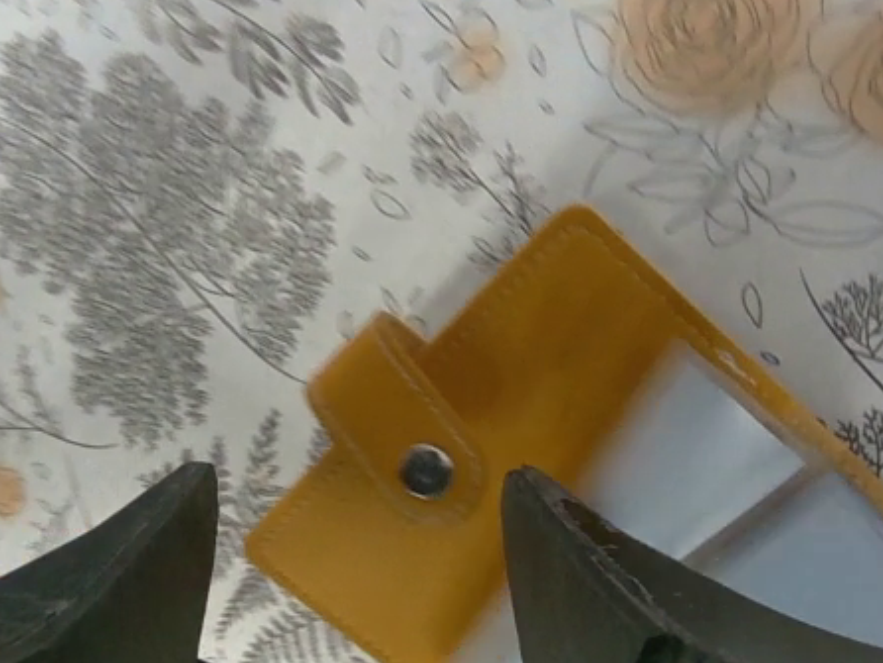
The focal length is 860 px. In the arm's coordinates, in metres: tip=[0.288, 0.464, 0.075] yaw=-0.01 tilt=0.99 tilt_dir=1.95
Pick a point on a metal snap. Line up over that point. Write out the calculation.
Metal snap: pixel (426, 468)
Spot straight below the gripper: (393, 478)
Offset right in the picture: about 0.006 m
Offset up in the picture: about 0.002 m
Picture right, in the arm's axes = (cos(yaw), sin(yaw)) = (cos(-0.01), sin(-0.01)) = (1.000, -0.010)
Picture up, in the arm's axes = (-sin(yaw), cos(yaw)) = (0.010, 1.000)
Move = offset right * picture right + offset up * picture up = 0.006 * (1.000, -0.010) + 0.002 * (0.010, 1.000) = (0.006, 0.002) m
New position = tip + move = (0.288, 0.464) + (0.006, 0.002) = (0.294, 0.466) m
Length of the move = sqrt(0.006^2 + 0.002^2) = 0.006 m
Lined up to begin with (within 0.02 m)? 0.006 < 0.02, so yes
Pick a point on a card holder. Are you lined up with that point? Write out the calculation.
Card holder: pixel (497, 398)
Spot straight below the gripper: (393, 478)
Offset right in the picture: about 0.016 m
Offset up in the picture: about 0.015 m
Picture right, in the arm's axes = (cos(yaw), sin(yaw)) = (cos(-0.01), sin(-0.01)) = (1.000, -0.010)
Picture up, in the arm's axes = (-sin(yaw), cos(yaw)) = (0.010, 1.000)
Move = offset right * picture right + offset up * picture up = 0.016 * (1.000, -0.010) + 0.015 * (0.010, 1.000) = (0.016, 0.015) m
New position = tip + move = (0.288, 0.464) + (0.016, 0.015) = (0.304, 0.479) m
Length of the move = sqrt(0.016^2 + 0.015^2) = 0.022 m
Lined up (within 0.02 m)? 0.022 >= 0.02, so no
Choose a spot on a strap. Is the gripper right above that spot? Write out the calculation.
Strap: pixel (375, 398)
Spot straight below the gripper: (393, 478)
Offset right in the picture: about -0.002 m
Offset up in the picture: about 0.015 m
Picture right, in the arm's axes = (cos(yaw), sin(yaw)) = (cos(-0.01), sin(-0.01)) = (1.000, -0.010)
Picture up, in the arm's axes = (-sin(yaw), cos(yaw)) = (0.010, 1.000)
Move = offset right * picture right + offset up * picture up = -0.002 * (1.000, -0.010) + 0.015 * (0.010, 1.000) = (-0.002, 0.015) m
New position = tip + move = (0.288, 0.464) + (-0.002, 0.015) = (0.286, 0.479) m
Length of the move = sqrt((-0.002)^2 + 0.015^2) = 0.015 m
Lined up (within 0.02 m)? 0.015 < 0.02, so yes
